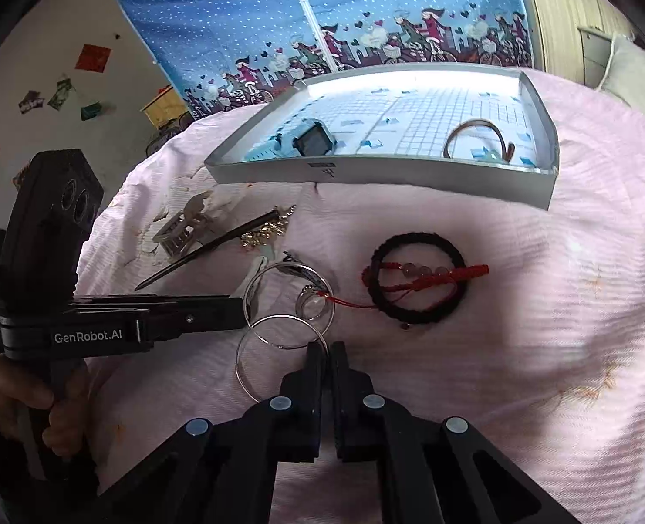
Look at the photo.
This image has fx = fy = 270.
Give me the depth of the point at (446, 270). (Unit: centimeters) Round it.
12
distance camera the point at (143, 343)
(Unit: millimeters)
92
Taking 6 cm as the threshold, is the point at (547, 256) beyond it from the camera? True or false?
true
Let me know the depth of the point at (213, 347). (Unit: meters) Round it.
0.15
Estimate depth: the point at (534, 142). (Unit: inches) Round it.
6
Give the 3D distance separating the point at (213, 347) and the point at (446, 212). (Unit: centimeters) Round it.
16
